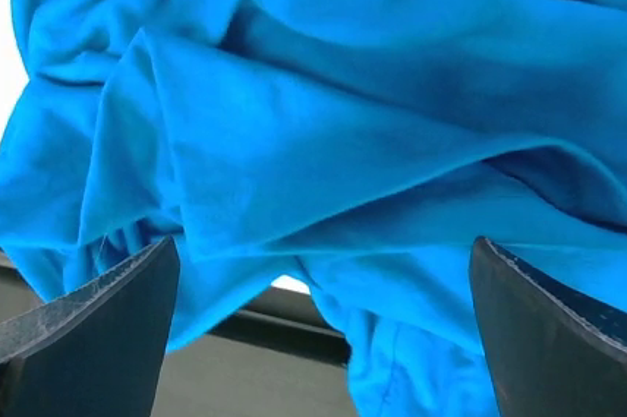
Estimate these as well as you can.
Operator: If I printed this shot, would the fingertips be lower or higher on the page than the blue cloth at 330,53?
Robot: Lower
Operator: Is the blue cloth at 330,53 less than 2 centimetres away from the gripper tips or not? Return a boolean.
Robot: False
